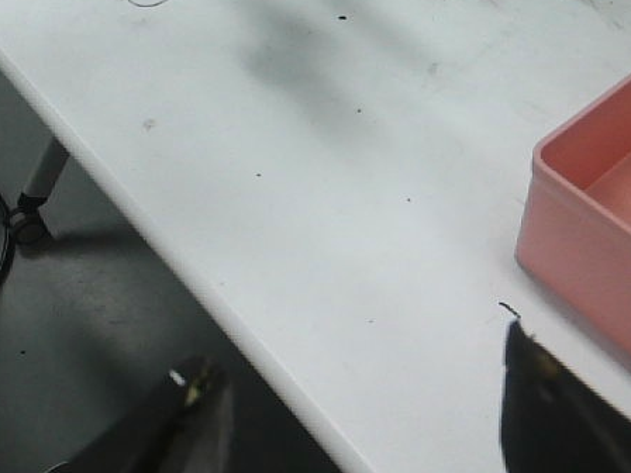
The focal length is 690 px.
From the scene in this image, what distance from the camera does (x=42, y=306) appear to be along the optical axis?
1266 mm

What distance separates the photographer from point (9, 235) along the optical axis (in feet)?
4.291

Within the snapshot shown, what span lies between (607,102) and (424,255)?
0.145 meters

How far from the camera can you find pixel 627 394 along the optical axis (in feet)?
1.306

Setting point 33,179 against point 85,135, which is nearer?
point 85,135

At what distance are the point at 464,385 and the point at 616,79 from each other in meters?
0.291

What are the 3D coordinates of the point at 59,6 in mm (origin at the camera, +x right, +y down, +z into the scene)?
(-212, -192, 585)

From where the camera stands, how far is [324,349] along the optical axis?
1.362 ft

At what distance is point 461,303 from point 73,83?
13.15 inches

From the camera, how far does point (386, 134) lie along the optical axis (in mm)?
509

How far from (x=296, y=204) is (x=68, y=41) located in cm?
24.4

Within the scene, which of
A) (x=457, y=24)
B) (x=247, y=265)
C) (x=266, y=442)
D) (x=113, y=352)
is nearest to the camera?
(x=247, y=265)

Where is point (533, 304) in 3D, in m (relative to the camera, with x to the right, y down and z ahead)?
(0.136, 0.043, 0.430)

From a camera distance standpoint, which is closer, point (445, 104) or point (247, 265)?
point (247, 265)

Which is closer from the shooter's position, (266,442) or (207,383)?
(207,383)

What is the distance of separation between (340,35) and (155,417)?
0.515 m

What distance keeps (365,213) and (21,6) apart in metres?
0.347

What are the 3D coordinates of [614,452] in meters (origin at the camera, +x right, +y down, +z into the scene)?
(0.034, 0.024, 0.078)

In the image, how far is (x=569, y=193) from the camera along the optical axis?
0.354 metres

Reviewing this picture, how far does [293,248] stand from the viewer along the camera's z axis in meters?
0.455

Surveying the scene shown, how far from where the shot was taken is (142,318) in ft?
4.094

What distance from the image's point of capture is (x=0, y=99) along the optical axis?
1.528 metres

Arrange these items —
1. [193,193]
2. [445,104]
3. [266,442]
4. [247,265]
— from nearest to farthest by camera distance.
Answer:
[247,265], [193,193], [445,104], [266,442]
